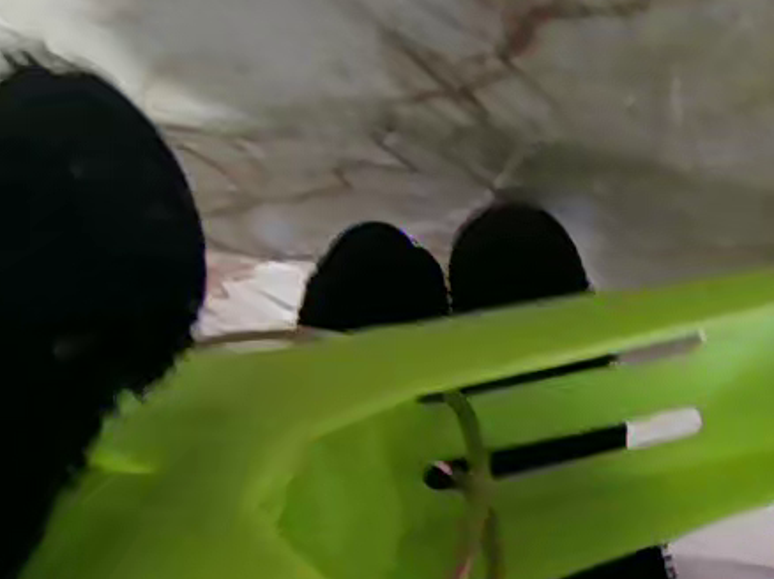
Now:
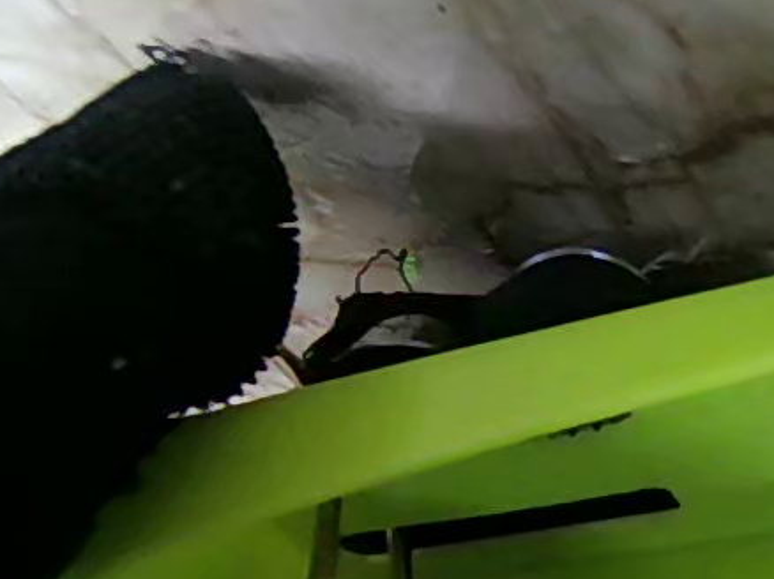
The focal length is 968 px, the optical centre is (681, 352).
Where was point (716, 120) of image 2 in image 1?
[511, 17]
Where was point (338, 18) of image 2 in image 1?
out of view
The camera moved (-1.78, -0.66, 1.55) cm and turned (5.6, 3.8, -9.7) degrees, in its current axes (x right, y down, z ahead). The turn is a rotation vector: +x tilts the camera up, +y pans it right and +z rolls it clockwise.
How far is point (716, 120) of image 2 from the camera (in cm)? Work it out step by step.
In image 1: (511, 17)
Lens distortion: small
With the camera's turn undone = (511, 17) rotated by (-5.6, -3.8, 9.7) degrees = (501, 88)
Shift in x = 501 - 716 = -215 px
Pixels from centre = 501 - 681 = -180 px
Depth = (focal length * move right - pixels from centre * move ahead) / shift = (968 * (-1.78) - (-180) * 1.55) / (-215) = (-1723.04 - (-279)) / (-215) = -1444.04 / (-215) = 6.7 cm
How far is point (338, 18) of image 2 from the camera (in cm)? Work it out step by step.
In image 1: out of view, so can't triangulate
Depth: about 6.8 cm
